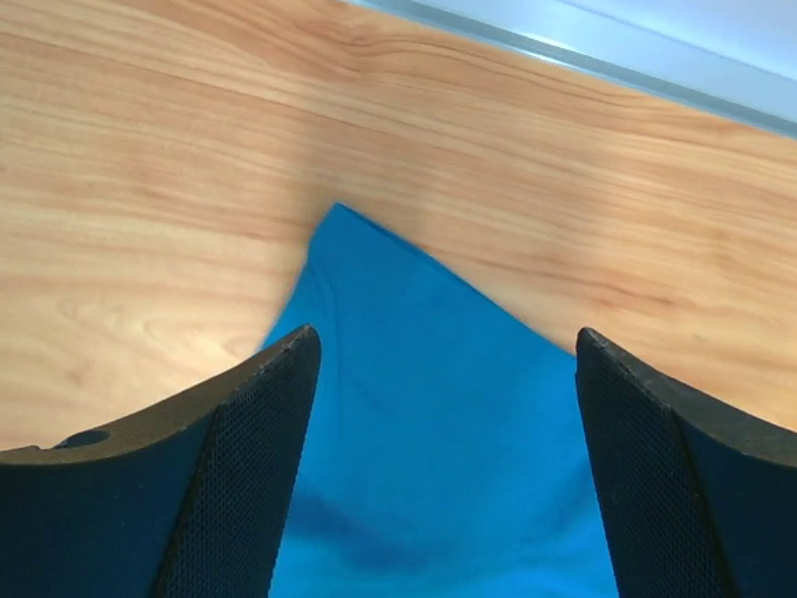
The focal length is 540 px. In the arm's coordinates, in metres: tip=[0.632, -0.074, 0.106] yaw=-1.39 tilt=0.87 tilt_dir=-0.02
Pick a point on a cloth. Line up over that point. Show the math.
Cloth: pixel (445, 484)
Spot straight below the gripper: (400, 315)
Offset right in the picture ≈ 0.021 m
Offset up in the picture ≈ -0.077 m
Picture right, in the arm's axes = (cos(yaw), sin(yaw)) = (cos(-1.39), sin(-1.39)) = (0.180, -0.984)
Picture up, in the arm's axes = (-sin(yaw), cos(yaw)) = (0.984, 0.180)
Move = offset right × picture right + offset up × picture up = 0.021 × (0.180, -0.984) + (-0.077) × (0.984, 0.180) = (-0.072, -0.035) m
New position = tip + move = (0.632, -0.074) + (-0.072, -0.035) = (0.560, -0.109) m
Distance to move = √((-0.072)² + (-0.035)²) = 0.080 m
Lined up to begin with (within 0.02 m)? 0.080 ≥ 0.02, so no
